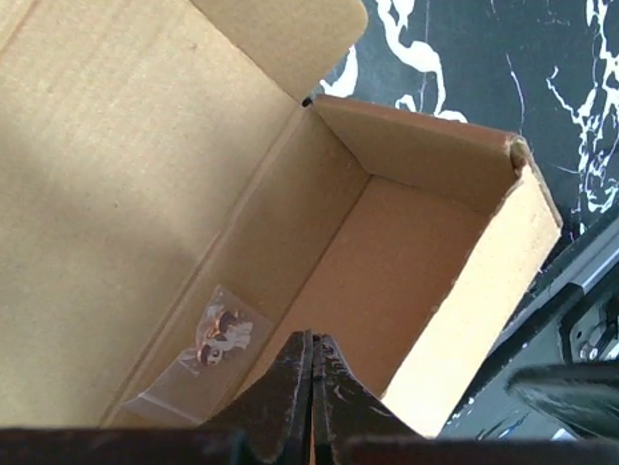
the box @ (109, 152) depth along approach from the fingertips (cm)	6.1
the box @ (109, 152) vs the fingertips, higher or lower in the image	higher
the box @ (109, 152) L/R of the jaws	left
